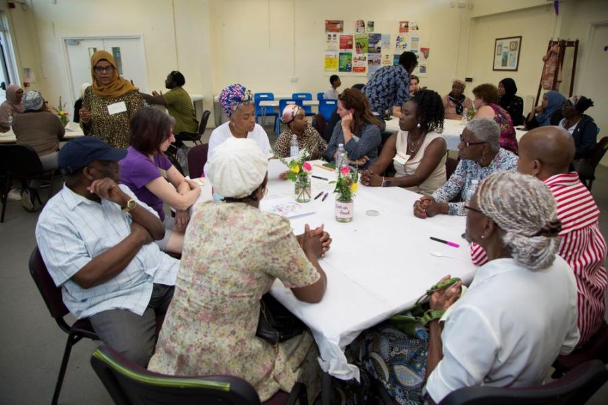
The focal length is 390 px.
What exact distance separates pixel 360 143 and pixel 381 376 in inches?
92.6

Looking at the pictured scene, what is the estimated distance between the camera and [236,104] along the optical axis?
318 centimetres

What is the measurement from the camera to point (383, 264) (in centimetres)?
167

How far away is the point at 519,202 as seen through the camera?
3.43 feet

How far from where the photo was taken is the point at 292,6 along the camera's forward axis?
31.1 feet

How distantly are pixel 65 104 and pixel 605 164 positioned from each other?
36.9ft

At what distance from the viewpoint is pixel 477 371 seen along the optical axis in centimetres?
101

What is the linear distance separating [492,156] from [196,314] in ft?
6.39

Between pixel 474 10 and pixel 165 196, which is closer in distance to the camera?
pixel 165 196

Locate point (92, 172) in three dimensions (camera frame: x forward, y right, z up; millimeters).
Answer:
(1656, -895, 127)

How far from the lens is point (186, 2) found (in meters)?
8.91

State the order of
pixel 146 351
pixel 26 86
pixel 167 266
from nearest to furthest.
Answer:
pixel 146 351, pixel 167 266, pixel 26 86

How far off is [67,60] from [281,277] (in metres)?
10.2

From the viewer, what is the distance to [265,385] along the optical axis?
4.29 feet

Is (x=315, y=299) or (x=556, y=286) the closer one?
(x=556, y=286)

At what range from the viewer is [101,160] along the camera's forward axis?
1667mm

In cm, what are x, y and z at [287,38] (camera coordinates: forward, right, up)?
(970, -41, 407)

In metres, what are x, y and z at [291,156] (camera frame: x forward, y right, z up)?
(3.48, -0.11, 0.41)

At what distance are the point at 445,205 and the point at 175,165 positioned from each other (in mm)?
2348

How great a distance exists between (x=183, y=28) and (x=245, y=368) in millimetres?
9470

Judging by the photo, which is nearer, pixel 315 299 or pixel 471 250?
pixel 315 299

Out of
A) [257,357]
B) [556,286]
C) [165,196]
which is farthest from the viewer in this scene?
[165,196]

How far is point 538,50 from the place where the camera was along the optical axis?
8.11 meters
